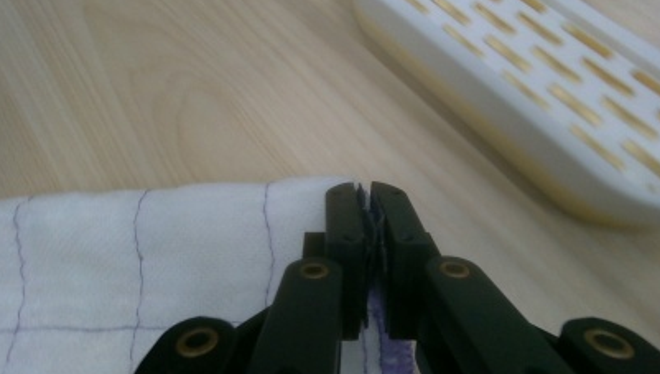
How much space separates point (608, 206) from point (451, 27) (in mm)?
88

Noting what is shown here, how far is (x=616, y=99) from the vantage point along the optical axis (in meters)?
0.130

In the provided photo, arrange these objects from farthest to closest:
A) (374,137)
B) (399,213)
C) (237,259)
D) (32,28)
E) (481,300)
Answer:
(32,28)
(374,137)
(237,259)
(399,213)
(481,300)

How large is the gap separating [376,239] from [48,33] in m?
0.205

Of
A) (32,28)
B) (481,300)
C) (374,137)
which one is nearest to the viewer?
(481,300)

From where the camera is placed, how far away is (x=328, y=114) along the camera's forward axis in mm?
154

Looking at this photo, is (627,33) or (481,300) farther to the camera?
(627,33)

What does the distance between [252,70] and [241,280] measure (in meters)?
0.097

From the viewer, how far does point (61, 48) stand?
180 mm

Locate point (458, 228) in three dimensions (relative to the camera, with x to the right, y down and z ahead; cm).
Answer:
(4.8, 1.5, 13.3)

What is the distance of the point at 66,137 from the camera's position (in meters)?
0.164

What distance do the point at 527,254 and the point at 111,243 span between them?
0.150 metres

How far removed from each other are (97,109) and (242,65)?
0.072 m

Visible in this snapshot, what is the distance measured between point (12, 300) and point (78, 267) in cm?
2.6

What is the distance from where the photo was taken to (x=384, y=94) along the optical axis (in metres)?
0.154

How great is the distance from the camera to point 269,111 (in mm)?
157

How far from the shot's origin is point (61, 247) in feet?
0.422

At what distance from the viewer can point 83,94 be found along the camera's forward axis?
0.558ft

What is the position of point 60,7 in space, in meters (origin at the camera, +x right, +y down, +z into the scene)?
(-0.144, -0.096, 0.188)

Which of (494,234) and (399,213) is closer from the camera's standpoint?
(399,213)

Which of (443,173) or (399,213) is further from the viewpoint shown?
(443,173)

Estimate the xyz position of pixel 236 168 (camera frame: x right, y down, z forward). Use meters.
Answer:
(-0.039, -0.008, 0.150)

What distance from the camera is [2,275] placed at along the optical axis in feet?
0.427
